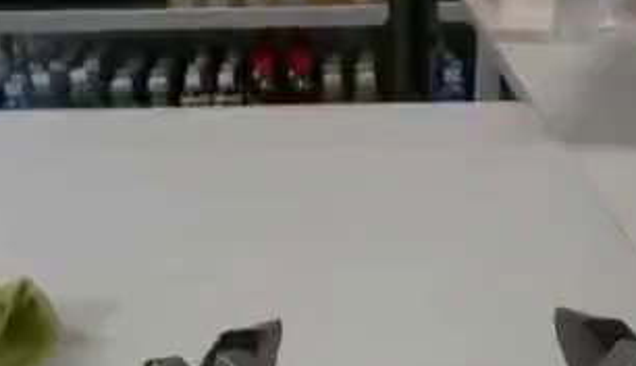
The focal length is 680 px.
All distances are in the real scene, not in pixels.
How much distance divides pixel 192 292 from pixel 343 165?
189 mm

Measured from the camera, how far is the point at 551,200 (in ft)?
1.637

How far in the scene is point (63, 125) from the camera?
66.5cm

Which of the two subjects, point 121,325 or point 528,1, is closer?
point 121,325

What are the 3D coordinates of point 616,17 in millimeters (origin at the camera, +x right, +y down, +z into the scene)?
(453, -252, 982)

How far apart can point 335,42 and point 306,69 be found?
14.4 centimetres

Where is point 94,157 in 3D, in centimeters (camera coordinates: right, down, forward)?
(-18.7, -2.2, 60.3)

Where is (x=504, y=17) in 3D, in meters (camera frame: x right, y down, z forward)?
(0.282, -0.250, 0.999)

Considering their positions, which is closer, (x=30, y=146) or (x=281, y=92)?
(x=30, y=146)

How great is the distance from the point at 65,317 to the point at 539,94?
50.9 centimetres

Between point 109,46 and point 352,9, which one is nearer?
point 352,9

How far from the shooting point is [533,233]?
45.9 centimetres

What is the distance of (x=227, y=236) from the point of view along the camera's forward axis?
479mm

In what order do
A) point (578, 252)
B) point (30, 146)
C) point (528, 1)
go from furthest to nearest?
point (528, 1)
point (30, 146)
point (578, 252)

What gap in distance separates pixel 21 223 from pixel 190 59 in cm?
107.5

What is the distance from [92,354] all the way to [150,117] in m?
0.334

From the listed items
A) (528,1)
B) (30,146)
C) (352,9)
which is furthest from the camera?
(352,9)

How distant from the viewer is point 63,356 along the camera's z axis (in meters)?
0.381

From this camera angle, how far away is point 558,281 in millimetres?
409

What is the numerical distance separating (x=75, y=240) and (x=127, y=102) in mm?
999

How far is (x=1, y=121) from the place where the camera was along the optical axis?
684 millimetres

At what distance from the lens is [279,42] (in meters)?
1.512

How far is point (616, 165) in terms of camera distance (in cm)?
54.4
